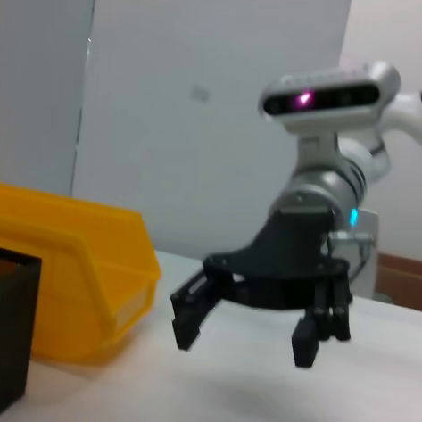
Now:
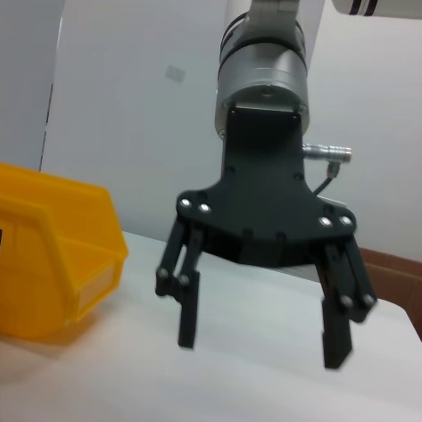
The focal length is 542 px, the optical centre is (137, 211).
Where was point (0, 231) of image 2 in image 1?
[40, 260]
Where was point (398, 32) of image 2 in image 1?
out of view
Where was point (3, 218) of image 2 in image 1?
[40, 245]
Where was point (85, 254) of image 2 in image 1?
[119, 277]
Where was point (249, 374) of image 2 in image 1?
[285, 393]
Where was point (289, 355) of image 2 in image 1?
[325, 373]
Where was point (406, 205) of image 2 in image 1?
out of view
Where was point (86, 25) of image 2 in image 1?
[113, 52]
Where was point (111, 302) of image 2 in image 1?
[146, 323]
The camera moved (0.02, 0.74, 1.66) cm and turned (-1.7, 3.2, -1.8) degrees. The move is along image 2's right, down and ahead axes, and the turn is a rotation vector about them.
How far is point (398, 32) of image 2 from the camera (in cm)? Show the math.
Match in image 1: out of view, so can't triangulate
Depth by eye ≈ 232.9 cm
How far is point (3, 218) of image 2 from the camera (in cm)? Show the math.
Match in image 1: (40, 245)
Lens distortion: small
Without the rotation = (40, 245) rotated by (1.7, -3.2, 1.8) degrees = (8, 226)
Parallax in y = 226 − 218 = 8 px, too small to triangulate
Depth by eye ≈ 43.6 cm
